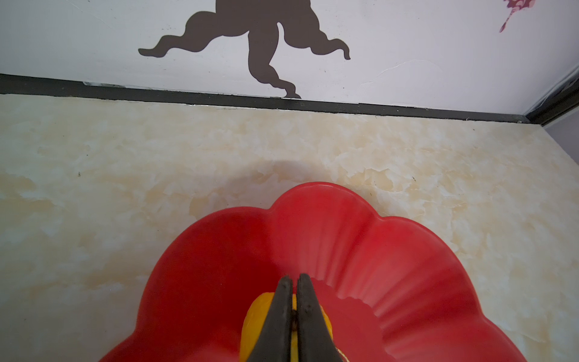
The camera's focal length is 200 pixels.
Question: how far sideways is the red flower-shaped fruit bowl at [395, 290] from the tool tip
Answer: It comes to 8.3 cm to the right.

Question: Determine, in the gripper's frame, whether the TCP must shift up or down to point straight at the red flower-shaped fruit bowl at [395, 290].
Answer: It's down.

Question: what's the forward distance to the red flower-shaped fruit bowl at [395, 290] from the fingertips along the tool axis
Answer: Something like 4.4 cm.

